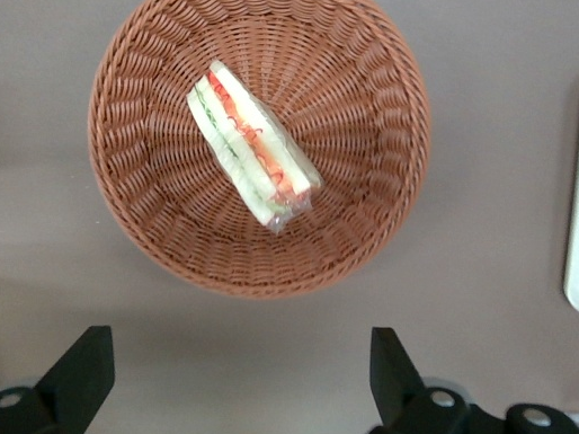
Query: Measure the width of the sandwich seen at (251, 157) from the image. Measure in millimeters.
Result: 56 millimeters
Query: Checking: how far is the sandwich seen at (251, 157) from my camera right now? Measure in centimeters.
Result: 32.9 centimeters
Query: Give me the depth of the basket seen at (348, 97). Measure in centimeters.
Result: 40.2 centimeters
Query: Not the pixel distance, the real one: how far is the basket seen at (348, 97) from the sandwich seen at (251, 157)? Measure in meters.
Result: 0.127 meters
